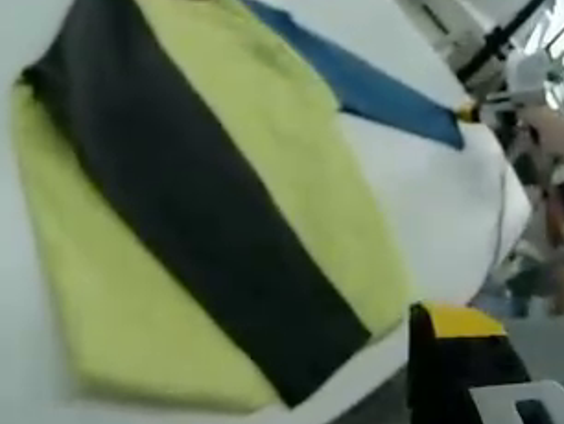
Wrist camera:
The range from the camera to pixel 0,82 is 20.5cm.
The range from the camera to pixel 17,216 is 18.3cm.
Relative to pixel 80,102, pixel 391,336 is further back by 9.1cm.
Measured from the camera, pixel 273,117 is 34.2cm away.
